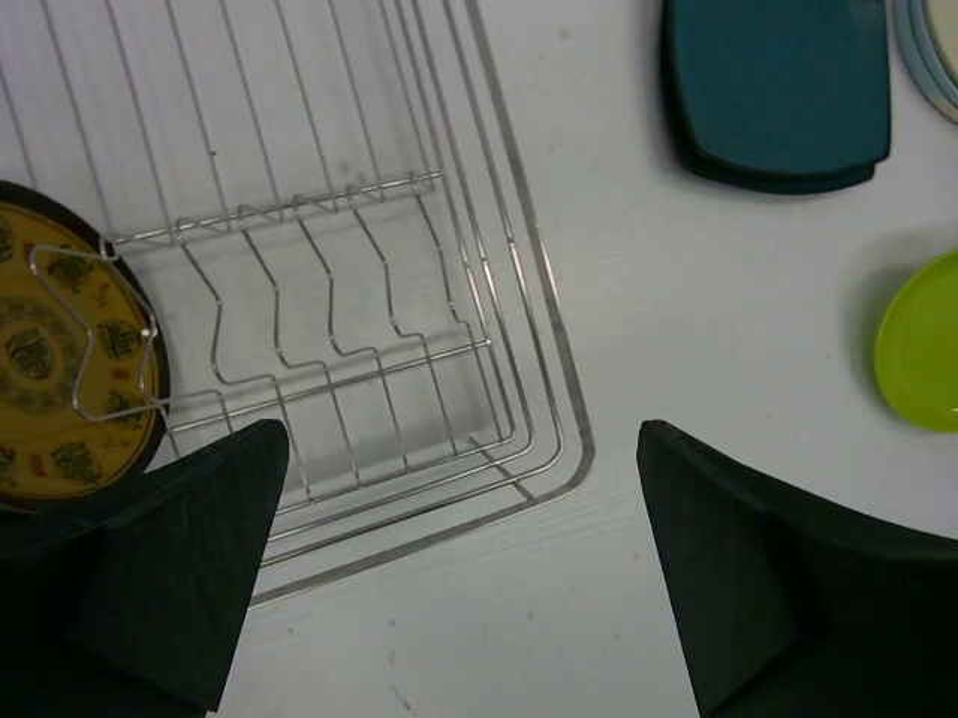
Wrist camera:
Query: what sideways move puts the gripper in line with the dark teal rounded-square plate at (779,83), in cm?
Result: 21.7 right
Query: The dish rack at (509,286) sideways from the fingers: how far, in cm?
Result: 2.4 right
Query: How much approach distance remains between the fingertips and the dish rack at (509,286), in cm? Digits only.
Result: 20.9
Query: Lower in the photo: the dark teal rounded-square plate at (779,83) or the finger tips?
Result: the finger tips
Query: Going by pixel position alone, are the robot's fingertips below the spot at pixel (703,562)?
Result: no
